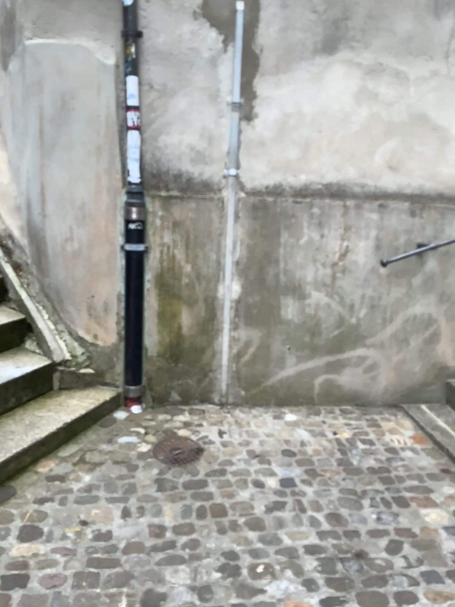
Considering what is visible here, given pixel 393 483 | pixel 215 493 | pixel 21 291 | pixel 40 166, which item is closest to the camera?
pixel 215 493

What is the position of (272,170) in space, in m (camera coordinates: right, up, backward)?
(0.27, 0.74, -2.94)

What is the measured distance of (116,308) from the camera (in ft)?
9.50

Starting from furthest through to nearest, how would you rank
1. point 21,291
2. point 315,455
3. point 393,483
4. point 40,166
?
point 21,291
point 40,166
point 315,455
point 393,483

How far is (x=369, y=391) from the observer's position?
3203mm

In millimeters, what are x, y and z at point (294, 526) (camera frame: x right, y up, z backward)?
(286, -975, -2117)

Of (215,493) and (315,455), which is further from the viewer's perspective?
(315,455)

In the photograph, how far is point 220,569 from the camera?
1887mm

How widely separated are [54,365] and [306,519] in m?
1.65

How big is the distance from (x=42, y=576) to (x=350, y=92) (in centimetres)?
285

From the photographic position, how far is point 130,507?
2.15 metres

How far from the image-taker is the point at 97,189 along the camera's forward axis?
2.83 m

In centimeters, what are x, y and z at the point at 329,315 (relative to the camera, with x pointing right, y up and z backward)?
(64, -12, -310)

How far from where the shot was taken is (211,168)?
2.88 meters

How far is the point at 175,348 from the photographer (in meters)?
3.00

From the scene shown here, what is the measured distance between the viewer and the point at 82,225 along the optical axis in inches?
113

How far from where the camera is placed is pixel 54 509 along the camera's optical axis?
82.3 inches

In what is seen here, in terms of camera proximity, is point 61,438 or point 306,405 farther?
point 306,405

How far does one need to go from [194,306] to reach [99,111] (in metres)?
1.21

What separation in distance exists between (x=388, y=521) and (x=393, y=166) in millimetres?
2000

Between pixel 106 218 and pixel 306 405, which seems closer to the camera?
pixel 106 218

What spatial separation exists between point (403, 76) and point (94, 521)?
290cm

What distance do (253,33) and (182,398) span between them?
2162 mm
